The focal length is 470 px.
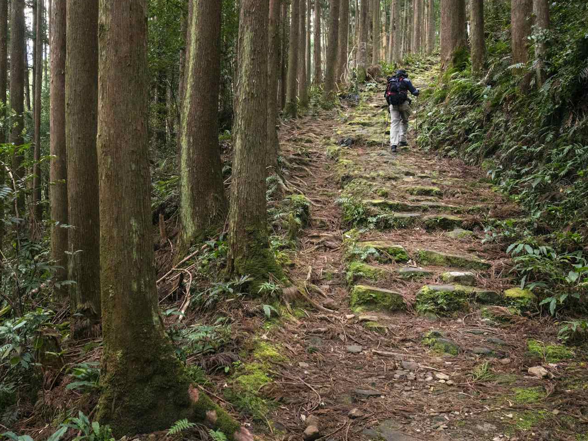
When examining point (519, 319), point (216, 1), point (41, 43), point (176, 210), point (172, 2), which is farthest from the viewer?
point (41, 43)

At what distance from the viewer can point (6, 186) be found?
4048 millimetres

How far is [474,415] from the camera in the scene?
3.46 metres

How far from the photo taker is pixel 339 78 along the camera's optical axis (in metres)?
17.3

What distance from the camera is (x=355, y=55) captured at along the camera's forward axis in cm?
1925

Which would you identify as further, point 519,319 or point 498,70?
point 498,70

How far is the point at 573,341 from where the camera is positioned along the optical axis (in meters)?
4.35

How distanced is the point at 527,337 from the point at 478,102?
655 cm

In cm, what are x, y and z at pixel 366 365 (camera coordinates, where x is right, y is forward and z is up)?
(60, 419, -123)

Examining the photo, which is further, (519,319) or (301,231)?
(301,231)

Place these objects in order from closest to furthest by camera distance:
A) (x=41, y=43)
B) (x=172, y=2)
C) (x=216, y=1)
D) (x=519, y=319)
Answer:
1. (x=519, y=319)
2. (x=216, y=1)
3. (x=172, y=2)
4. (x=41, y=43)

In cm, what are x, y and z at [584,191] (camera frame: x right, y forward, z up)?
(336, 589, 36)

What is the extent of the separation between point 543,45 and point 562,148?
2.33 meters

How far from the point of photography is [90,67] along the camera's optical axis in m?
5.00

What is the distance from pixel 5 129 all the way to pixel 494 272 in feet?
18.4

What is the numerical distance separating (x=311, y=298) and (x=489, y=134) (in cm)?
539

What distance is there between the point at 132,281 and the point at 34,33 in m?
18.2

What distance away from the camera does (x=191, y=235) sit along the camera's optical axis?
626 centimetres

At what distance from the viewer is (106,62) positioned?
2.91 m

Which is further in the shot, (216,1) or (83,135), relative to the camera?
(216,1)

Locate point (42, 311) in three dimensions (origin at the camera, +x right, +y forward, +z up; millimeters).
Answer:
(-2186, 3952, -790)

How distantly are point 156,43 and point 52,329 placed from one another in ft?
27.4

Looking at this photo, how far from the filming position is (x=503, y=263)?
18.6ft
